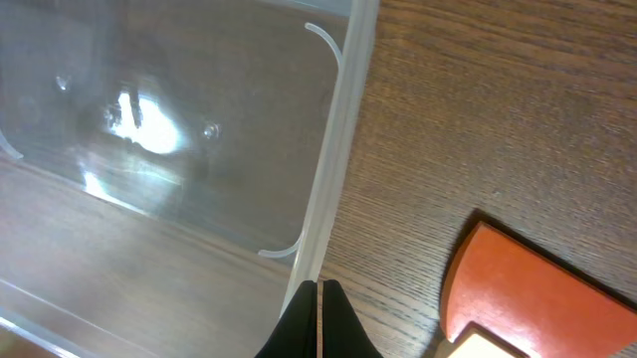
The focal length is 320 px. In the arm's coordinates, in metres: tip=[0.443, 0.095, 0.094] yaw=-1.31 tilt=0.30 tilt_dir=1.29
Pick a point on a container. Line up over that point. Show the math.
Container: pixel (180, 100)
Going straight down, the gripper lands at: (361, 191)
Offset right in the image ≈ -0.118 m
Offset up in the image ≈ 0.050 m
Image right, in the arm's axes = (cos(yaw), sin(yaw)) = (cos(-1.31), sin(-1.31)) = (0.258, -0.966)
Image up, in the arm's axes = (-sin(yaw), cos(yaw)) = (0.966, 0.258)
Move = offset right · image right + offset up · image up = -0.118 · (0.258, -0.966) + 0.050 · (0.966, 0.258) = (0.018, 0.127) m
Goal = tip + move = (0.443, 0.095) + (0.018, 0.127) = (0.461, 0.222) m
Distance to move = √(0.018² + 0.127²) = 0.128 m
Lined up to begin with (within 0.02 m)? 0.128 ≥ 0.02, so no
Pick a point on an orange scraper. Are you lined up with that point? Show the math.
Orange scraper: pixel (538, 313)
Going straight down, the gripper lands at: (361, 191)
Offset right in the image ≈ 0.100 m
Offset up in the image ≈ -0.059 m
Image right, in the arm's axes = (cos(yaw), sin(yaw)) = (cos(-1.31), sin(-1.31)) = (0.258, -0.966)
Image up, in the arm's axes = (-sin(yaw), cos(yaw)) = (0.966, 0.258)
Move = offset right · image right + offset up · image up = 0.100 · (0.258, -0.966) + (-0.059) · (0.966, 0.258) = (-0.031, -0.112) m
Goal = tip + move = (0.443, 0.095) + (-0.031, -0.112) = (0.412, -0.017) m
Distance to move = √((-0.031)² + (-0.112)²) = 0.116 m
Lined up (within 0.02 m)? 0.116 ≥ 0.02, so no
